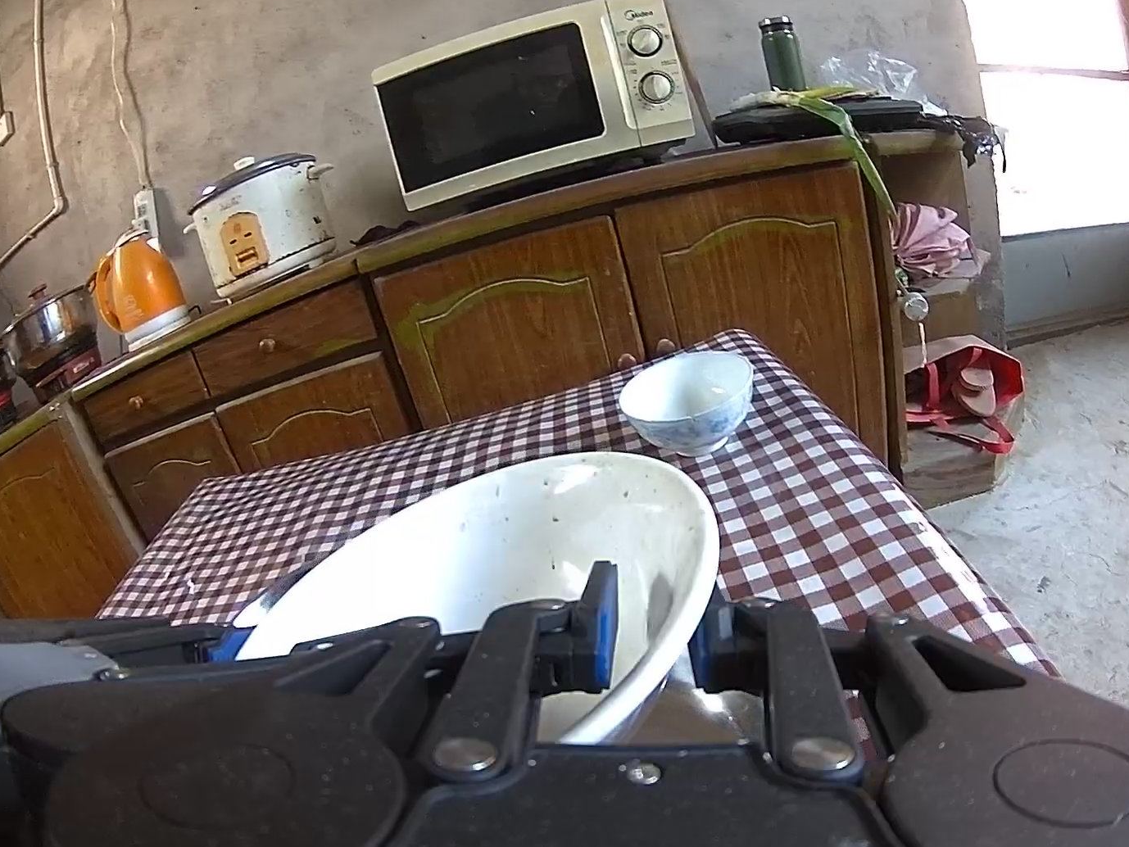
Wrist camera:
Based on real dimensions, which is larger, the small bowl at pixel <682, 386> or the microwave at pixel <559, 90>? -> The microwave.
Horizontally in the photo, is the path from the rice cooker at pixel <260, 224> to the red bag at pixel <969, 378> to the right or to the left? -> Right.
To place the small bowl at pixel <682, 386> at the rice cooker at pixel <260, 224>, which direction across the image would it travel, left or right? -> Left.
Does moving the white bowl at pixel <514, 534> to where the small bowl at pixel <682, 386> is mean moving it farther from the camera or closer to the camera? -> Farther.
